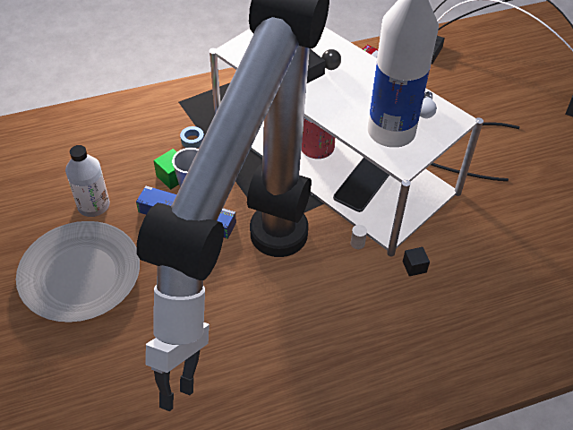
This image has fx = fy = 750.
> Find the distance between the phone near (361, 185) and the cylinder near (358, 236). [feet]
Approx. 0.5 feet.
> depth from camera for the spot at pixel (353, 351)
[feet]
Approx. 4.3 feet.
> how far between the bottle near (87, 183) and the cube near (415, 261)
[feet]
Approx. 2.1 feet.
> What depth would a depth sensor at the camera report for the bottle near (87, 183) in feet?
Approx. 4.6 feet.
> Which is the closer of the two, the spot at pixel (519, 126) or the cube near (415, 261)?
The cube near (415, 261).
> Depth to the spot at pixel (81, 271), please. [feet]
Approx. 4.6 feet.
> Need depth of the cylinder near (358, 236) from the camera. [feet]
Approx. 4.6 feet.
